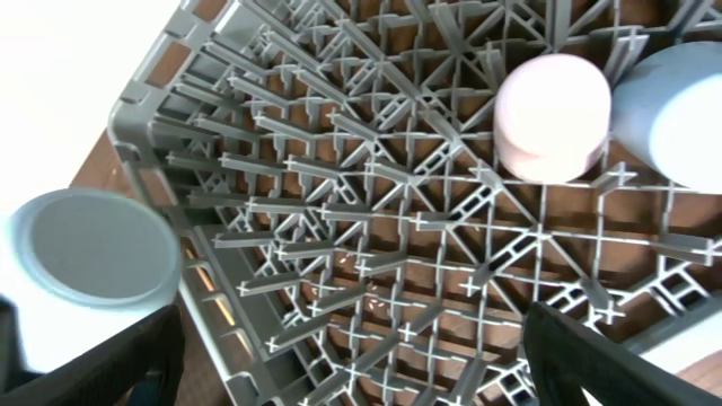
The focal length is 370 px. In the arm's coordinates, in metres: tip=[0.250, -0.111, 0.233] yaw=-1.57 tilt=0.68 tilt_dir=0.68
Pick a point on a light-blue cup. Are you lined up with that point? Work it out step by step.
Light-blue cup: at (677, 107)
Going straight down, the gripper lands at: (484, 266)
Error right in the image ≈ 0.102 m
Error up in the image ≈ 0.086 m
Image right, in the arm's axes = (cos(yaw), sin(yaw)) = (cos(-1.57), sin(-1.57)) = (0.001, -1.000)
Image up, in the arm's axes = (-sin(yaw), cos(yaw)) = (1.000, 0.001)
Move = error right × image right + error up × image up = 0.102 × (0.001, -1.000) + 0.086 × (1.000, 0.001) = (0.086, -0.102) m
Target = tip + move = (0.250, -0.111) + (0.086, -0.102) = (0.336, -0.213) m
Distance to move = √(0.086² + (-0.102)²) = 0.133 m
Lined up (within 0.02 m)? 0.133 ≥ 0.02, so no
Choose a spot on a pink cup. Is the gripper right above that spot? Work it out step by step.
Pink cup: at (552, 118)
Going straight down, the gripper lands at: (484, 266)
Error right in the image ≈ 0.049 m
Error up in the image ≈ 0.088 m
Image right, in the arm's axes = (cos(yaw), sin(yaw)) = (cos(-1.57), sin(-1.57)) = (0.001, -1.000)
Image up, in the arm's axes = (-sin(yaw), cos(yaw)) = (1.000, 0.001)
Move = error right × image right + error up × image up = 0.049 × (0.001, -1.000) + 0.088 × (1.000, 0.001) = (0.088, -0.049) m
Target = tip + move = (0.250, -0.111) + (0.088, -0.049) = (0.338, -0.160) m
Distance to move = √(0.088² + (-0.049)²) = 0.101 m
Lined up (within 0.02 m)? 0.101 ≥ 0.02, so no
